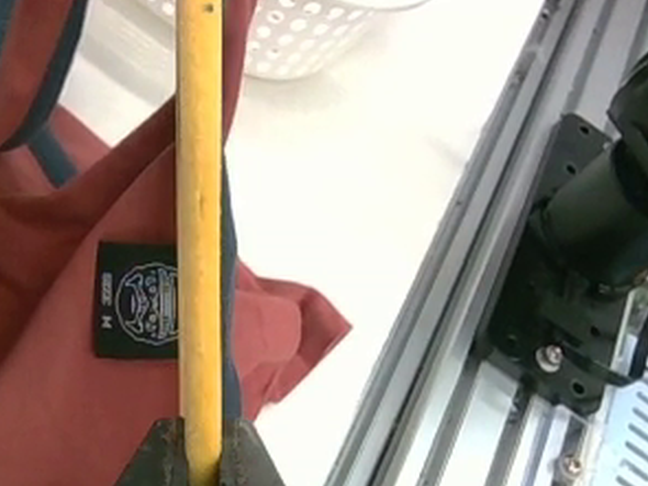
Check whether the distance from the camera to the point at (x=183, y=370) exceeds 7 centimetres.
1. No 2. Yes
2. Yes
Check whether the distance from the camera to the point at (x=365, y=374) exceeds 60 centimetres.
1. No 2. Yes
1. No
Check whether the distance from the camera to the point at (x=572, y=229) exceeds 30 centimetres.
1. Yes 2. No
1. Yes
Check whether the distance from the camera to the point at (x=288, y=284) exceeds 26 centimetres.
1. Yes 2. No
1. Yes
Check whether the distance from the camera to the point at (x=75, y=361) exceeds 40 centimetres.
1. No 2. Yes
1. No
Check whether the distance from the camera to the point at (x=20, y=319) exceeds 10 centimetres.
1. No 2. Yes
2. Yes
